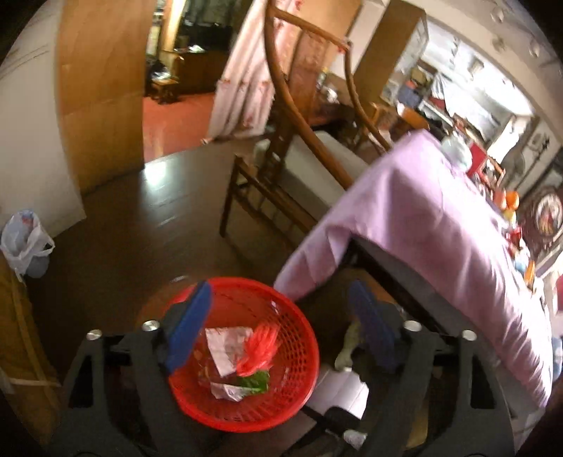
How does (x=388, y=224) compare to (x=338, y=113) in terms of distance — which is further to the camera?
(x=338, y=113)

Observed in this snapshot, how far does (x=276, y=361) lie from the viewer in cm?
31.4

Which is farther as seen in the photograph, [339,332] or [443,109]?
[443,109]

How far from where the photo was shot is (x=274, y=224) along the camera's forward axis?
747mm

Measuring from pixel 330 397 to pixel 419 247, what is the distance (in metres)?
0.815

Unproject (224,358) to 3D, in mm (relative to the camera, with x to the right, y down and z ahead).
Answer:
(-92, 216, 293)

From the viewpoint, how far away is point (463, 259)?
192 millimetres

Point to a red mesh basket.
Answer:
(299,383)

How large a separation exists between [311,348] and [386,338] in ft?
0.734

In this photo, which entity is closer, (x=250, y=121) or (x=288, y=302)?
(x=288, y=302)

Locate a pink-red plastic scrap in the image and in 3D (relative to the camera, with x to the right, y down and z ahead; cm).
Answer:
(259, 352), at (-3.4, 19.3, 28.8)

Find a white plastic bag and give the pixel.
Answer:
(25,243)

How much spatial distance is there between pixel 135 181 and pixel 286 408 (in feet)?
4.407

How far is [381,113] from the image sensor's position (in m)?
1.458

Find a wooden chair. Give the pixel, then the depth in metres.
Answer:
[282,169], 0.630 metres

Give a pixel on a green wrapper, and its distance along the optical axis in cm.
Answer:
(255, 381), 28.3 cm

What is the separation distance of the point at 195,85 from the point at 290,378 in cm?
345.3

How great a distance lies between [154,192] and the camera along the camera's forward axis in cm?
107.3

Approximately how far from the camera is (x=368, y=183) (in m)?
0.232

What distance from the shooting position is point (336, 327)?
0.898 meters

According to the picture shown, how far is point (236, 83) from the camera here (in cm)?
145.3

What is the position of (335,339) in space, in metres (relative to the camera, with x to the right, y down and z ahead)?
(0.239, 0.514, 0.854)
